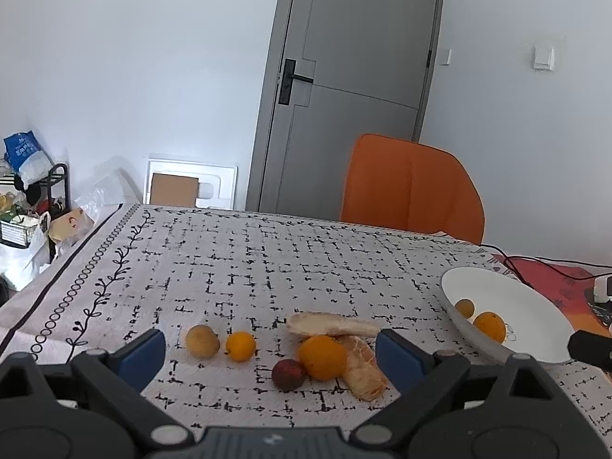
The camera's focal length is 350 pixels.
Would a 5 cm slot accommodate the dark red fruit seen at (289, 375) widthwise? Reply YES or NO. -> YES
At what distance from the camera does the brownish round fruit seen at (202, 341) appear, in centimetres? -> 26.2 cm, roughly.
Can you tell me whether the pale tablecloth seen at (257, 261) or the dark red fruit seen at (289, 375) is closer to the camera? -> The dark red fruit is closer.
